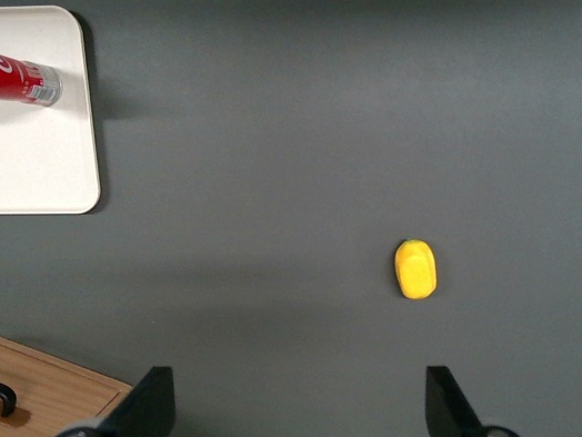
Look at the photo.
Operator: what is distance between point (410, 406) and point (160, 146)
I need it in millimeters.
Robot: Just about 514 mm.
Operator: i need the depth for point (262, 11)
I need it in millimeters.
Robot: Estimated at 543 mm.
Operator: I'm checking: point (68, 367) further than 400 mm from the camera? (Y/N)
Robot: Y
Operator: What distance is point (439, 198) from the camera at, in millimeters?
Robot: Somewhere near 559 mm.
